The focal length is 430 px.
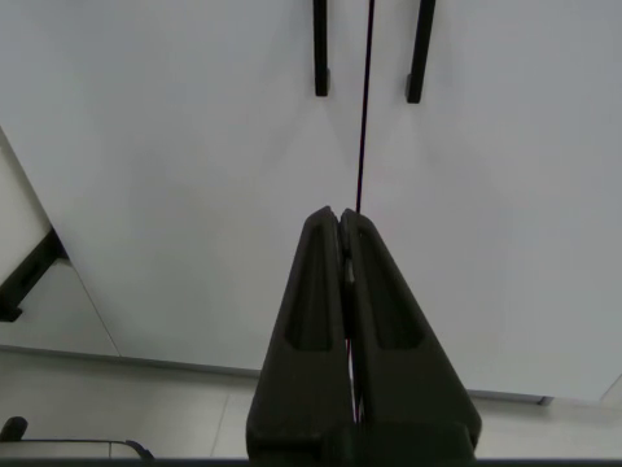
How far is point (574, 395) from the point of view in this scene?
0.678m

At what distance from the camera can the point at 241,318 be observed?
0.619 m

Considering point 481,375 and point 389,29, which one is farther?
point 481,375

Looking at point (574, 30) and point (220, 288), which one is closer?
point (574, 30)

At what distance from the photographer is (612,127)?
394 millimetres

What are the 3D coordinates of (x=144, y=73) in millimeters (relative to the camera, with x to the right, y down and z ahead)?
(-158, -151, 395)

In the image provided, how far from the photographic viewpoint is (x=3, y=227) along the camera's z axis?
1.598 feet

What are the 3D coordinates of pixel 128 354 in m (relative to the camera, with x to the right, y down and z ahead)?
(-0.310, 0.206, 0.711)

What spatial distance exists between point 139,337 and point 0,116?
38.2 centimetres

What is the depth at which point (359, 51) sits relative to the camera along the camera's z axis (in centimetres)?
36.9

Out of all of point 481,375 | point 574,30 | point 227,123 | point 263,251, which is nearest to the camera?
point 574,30

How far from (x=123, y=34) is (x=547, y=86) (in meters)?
0.381

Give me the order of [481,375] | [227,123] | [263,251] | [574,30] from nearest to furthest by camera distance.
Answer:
[574,30]
[227,123]
[263,251]
[481,375]

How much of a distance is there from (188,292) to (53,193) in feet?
0.688

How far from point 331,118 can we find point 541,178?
22.6cm

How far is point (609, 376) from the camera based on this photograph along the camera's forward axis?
639 millimetres

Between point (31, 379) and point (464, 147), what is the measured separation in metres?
0.840

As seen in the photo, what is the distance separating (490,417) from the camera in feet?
2.415

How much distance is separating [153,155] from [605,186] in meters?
0.476

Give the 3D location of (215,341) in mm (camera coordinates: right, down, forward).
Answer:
(-151, 172, 664)

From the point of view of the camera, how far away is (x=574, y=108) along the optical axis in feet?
1.264

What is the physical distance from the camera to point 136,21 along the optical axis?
36.5 centimetres

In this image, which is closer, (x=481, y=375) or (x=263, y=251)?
(x=263, y=251)
